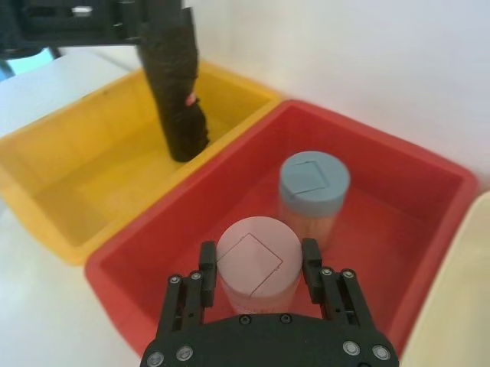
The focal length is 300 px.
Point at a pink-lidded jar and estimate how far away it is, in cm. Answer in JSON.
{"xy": [258, 259], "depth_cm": 16.0}
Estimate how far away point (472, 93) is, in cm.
23.6
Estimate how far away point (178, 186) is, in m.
0.263
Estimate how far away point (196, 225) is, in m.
0.287
